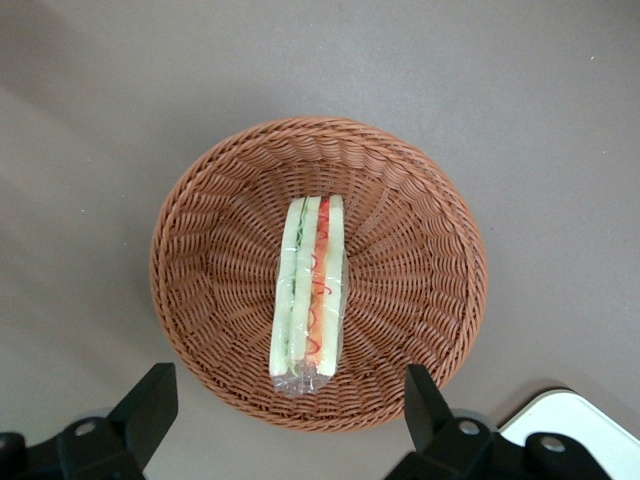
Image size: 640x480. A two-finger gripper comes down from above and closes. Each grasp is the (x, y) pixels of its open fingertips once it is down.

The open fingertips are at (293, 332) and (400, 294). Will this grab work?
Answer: No

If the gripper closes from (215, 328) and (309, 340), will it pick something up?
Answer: No

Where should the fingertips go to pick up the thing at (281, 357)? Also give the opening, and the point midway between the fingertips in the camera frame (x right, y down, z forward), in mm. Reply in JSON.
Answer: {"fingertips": [[259, 308], [358, 315]], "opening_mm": 75, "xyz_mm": [-11, 50, 293]}

